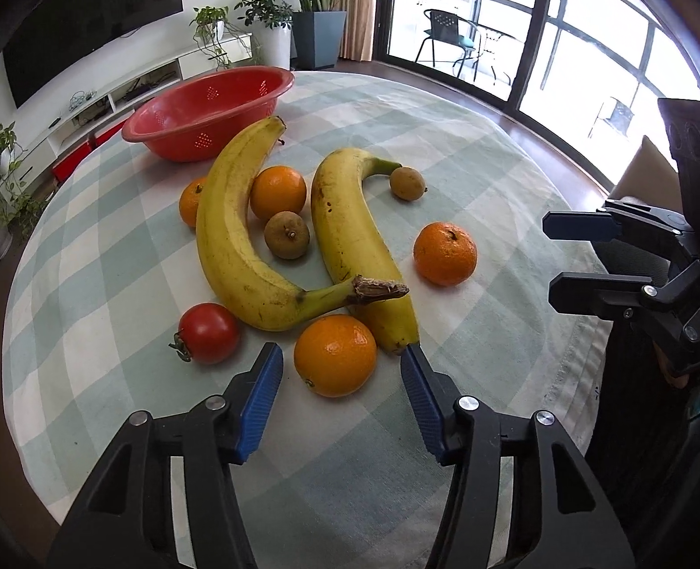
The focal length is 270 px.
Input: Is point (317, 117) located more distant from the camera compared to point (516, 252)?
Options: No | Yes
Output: Yes
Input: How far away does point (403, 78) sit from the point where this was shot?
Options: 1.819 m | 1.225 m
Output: 1.819 m
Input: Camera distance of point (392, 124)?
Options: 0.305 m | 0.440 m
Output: 0.305 m
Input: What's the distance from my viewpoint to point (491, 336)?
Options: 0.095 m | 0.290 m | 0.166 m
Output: 0.166 m
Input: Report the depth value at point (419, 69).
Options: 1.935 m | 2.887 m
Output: 1.935 m
